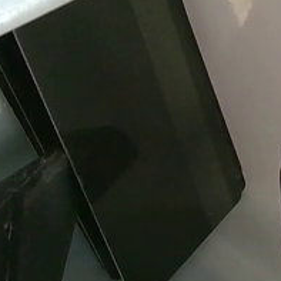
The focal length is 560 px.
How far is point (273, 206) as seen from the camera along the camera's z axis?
17.6cm

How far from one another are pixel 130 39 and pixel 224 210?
0.066 m

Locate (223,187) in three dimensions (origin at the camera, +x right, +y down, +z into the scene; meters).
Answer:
(0.027, 0.015, 0.182)

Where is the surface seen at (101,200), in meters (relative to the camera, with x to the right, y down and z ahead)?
(-0.010, 0.016, 0.157)

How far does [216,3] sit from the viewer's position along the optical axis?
0.143 metres

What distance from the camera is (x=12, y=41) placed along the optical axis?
141 mm

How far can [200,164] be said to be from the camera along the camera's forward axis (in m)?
0.175

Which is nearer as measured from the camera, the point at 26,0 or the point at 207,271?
the point at 26,0

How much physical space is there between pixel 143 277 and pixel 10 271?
0.242ft

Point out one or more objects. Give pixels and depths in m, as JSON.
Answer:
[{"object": "dark card", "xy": [158, 114], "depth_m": 0.163}]

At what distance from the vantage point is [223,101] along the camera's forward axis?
17.0cm

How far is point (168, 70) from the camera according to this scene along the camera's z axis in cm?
16.3

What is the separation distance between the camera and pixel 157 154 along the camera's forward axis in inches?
6.50

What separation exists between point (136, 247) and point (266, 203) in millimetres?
44

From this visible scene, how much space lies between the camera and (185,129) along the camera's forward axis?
170 millimetres

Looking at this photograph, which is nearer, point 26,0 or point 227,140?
point 26,0
